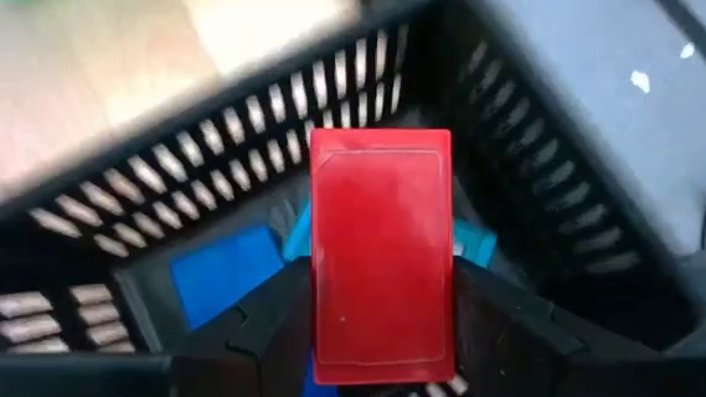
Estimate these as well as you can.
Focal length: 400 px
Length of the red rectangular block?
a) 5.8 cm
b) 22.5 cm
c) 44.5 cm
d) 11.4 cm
a) 5.8 cm
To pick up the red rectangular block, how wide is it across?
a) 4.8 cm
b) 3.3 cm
b) 3.3 cm
